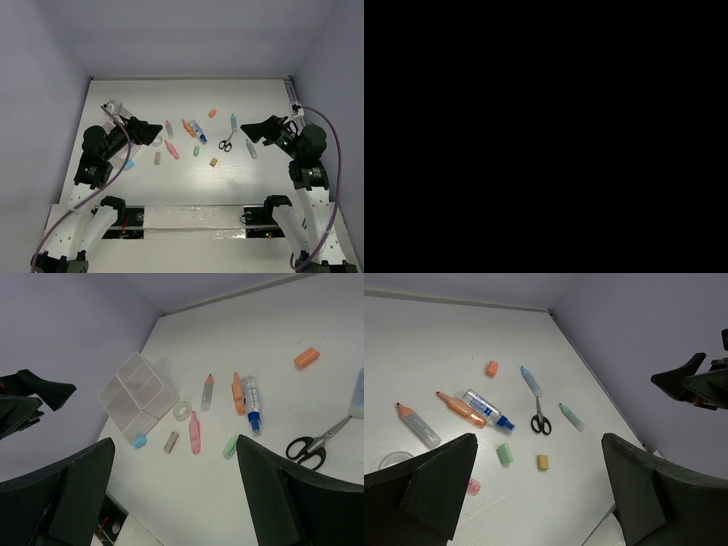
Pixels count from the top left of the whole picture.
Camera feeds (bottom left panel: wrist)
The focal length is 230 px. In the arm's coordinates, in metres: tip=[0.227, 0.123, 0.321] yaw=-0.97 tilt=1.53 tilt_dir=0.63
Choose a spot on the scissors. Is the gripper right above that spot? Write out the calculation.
Scissors: pixel (315, 442)
Spot straight below the gripper: (305, 515)
Gap right in the image ≈ 0.051 m
Gap up in the image ≈ 0.104 m
Image right, in the arm's axes = (cos(yaw), sin(yaw)) = (cos(-0.97), sin(-0.97)) = (0.565, -0.825)
Image up, in the arm's axes = (-sin(yaw), cos(yaw)) = (0.825, 0.565)
Move = gap right × image right + gap up × image up = 0.051 × (0.565, -0.825) + 0.104 × (0.825, 0.565) = (0.115, 0.017) m
New position = tip + move = (0.227, 0.123) + (0.115, 0.017) = (0.342, 0.140) m
Distance to move = √(0.115² + 0.017²) = 0.116 m
Lined up (within 0.02 m)? 0.116 ≥ 0.02, so no
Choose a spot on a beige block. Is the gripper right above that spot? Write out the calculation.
Beige block: pixel (170, 442)
Spot straight below the gripper: (305, 515)
Gap right in the image ≈ -0.268 m
Gap up in the image ≈ 0.218 m
Image right, in the arm's axes = (cos(yaw), sin(yaw)) = (cos(-0.97), sin(-0.97)) = (0.565, -0.825)
Image up, in the arm's axes = (-sin(yaw), cos(yaw)) = (0.825, 0.565)
Move = gap right × image right + gap up × image up = -0.268 × (0.565, -0.825) + 0.218 × (0.825, 0.565) = (0.028, 0.344) m
New position = tip + move = (0.227, 0.123) + (0.028, 0.344) = (0.255, 0.467) m
Distance to move = √(0.028² + 0.344²) = 0.345 m
Lined up (within 0.02 m)? 0.345 ≥ 0.02, so no
